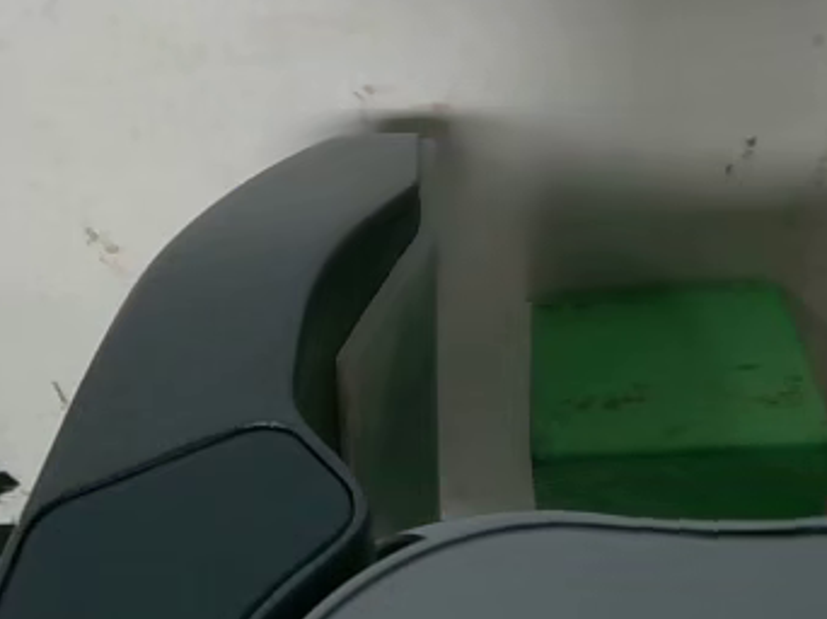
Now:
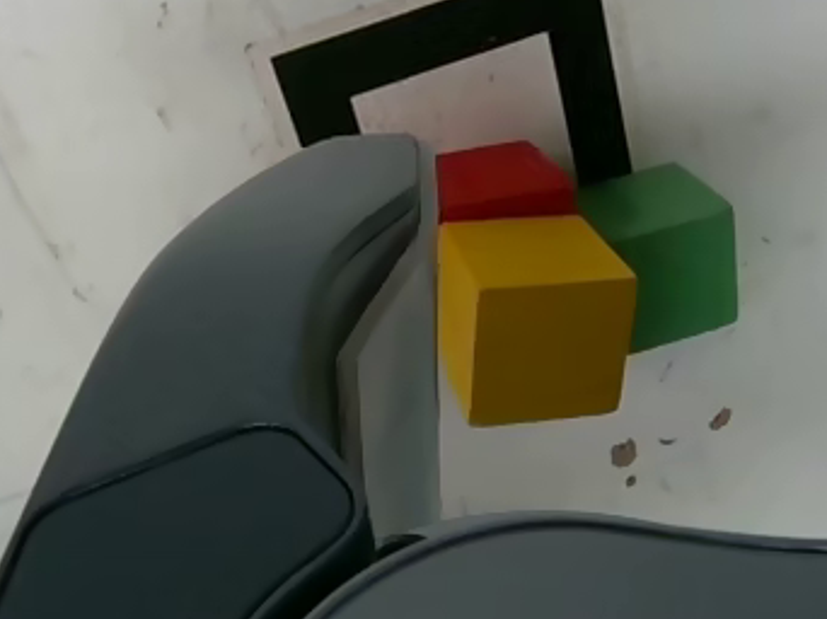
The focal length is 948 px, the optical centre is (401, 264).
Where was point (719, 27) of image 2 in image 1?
out of view
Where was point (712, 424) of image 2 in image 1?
out of view
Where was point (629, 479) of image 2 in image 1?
out of view
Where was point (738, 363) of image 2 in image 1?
out of view
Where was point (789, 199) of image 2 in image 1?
out of view
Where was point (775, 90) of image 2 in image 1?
out of view
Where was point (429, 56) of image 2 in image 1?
out of view
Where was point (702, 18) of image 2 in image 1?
out of view
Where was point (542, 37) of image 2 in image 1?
out of view
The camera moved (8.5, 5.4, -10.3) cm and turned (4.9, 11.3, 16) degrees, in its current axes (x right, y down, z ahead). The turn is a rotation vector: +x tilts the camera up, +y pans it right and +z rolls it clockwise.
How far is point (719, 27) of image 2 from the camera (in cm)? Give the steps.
Match in image 1: out of view, so can't triangulate
Estimated depth ~ 28.7 cm
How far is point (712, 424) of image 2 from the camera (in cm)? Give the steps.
Match in image 1: out of view, so can't triangulate
Estimated depth ~ 35.5 cm
